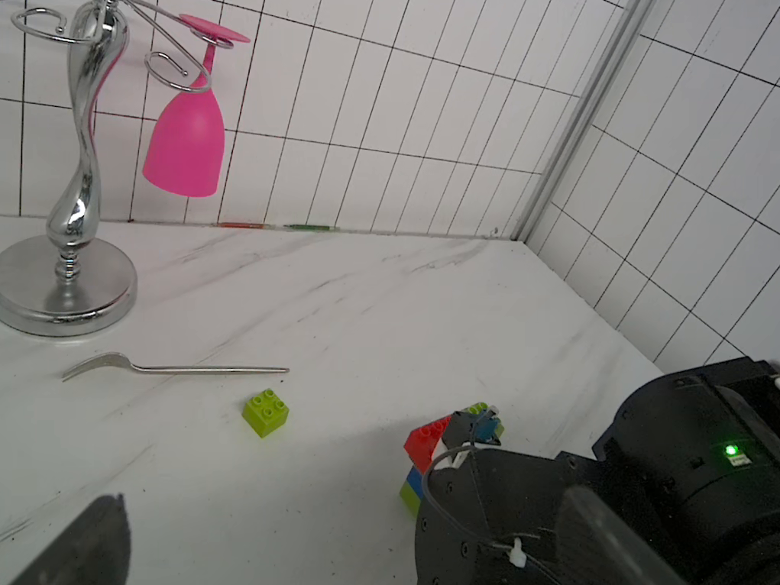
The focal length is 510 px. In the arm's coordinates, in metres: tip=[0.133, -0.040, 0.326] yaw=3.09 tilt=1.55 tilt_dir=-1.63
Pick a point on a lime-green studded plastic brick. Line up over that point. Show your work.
Lime-green studded plastic brick: at (267, 411)
Going straight down, the gripper lands: below the picture
Offset right in the picture ≈ 0.037 m
Offset up in the picture ≈ 0.291 m
Picture right, in the arm's axes = (cos(yaw), sin(yaw)) = (cos(3.09), sin(3.09)) = (-0.999, 0.052)
Picture up, in the arm's axes = (-sin(yaw), cos(yaw)) = (-0.052, -0.999)
Move = offset right · picture right + offset up · picture up = 0.037 · (-0.999, 0.052) + 0.291 · (-0.052, -0.999) = (-0.052, -0.289) m
Goal = tip + move = (0.133, -0.040) + (-0.052, -0.289) = (0.081, -0.329) m
Distance to move = √((-0.052)² + (-0.289)²) = 0.294 m
Already lined up (within 0.02 m)? 0.294 ≥ 0.02, so no
